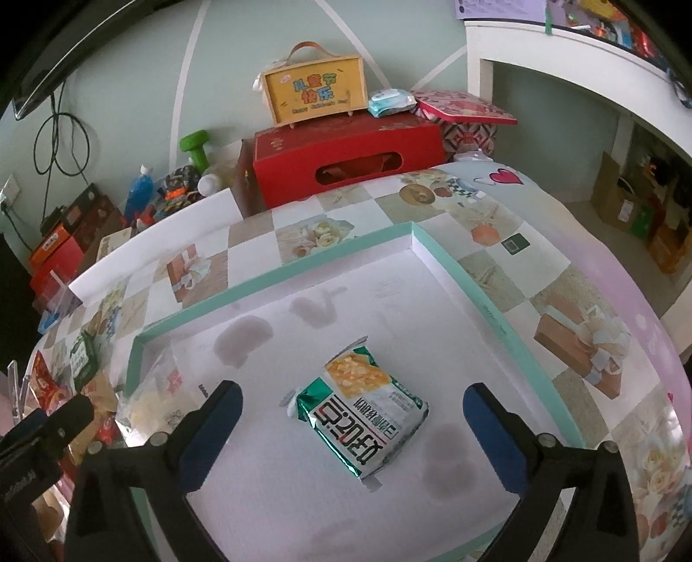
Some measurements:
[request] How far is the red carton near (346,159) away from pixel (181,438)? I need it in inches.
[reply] 16.9 in.
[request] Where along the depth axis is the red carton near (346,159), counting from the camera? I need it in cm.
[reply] 38.7 cm.
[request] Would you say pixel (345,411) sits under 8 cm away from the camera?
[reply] Nope.
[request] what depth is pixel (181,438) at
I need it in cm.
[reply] 6.4 cm.
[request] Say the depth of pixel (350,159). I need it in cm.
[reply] 39.2 cm.
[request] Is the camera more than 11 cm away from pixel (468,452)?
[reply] Yep.
